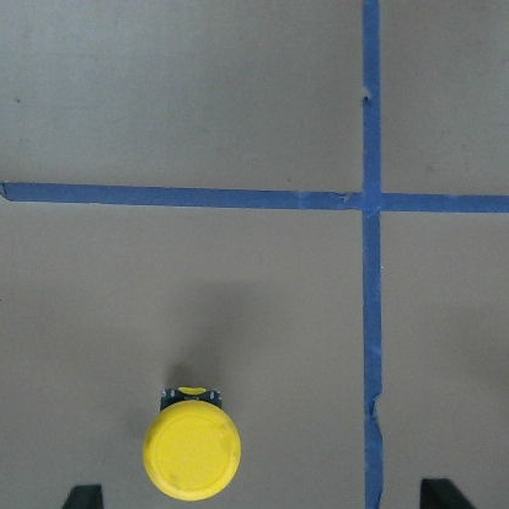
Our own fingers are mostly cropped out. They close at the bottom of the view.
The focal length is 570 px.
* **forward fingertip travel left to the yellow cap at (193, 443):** 71 mm.
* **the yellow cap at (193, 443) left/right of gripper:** Left.
